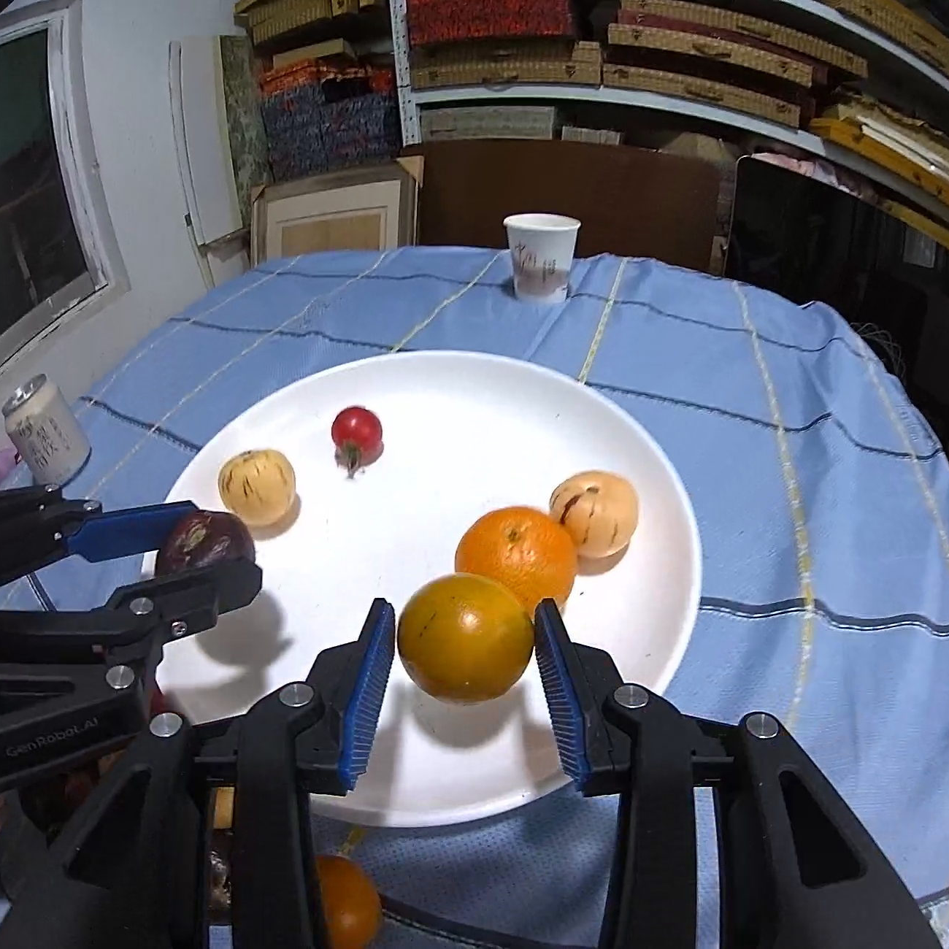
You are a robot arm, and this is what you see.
Supposing the image were spun a quarter turn twice, would the red tomato at x=355, y=430 lie to the right or left of the small yellow fruit at x=595, y=505?
Answer:
Right
If this image were projected onto a thin screen and watched from behind the screen, would the orange at x=522, y=548 appear to the left or right of the red tomato at x=355, y=430?
Answer:
Left
If a sensor reports each object's distance from the lens in meters, which reading would be lower, the orange at x=522, y=548 or the red tomato at x=355, y=430?
Answer:
The orange
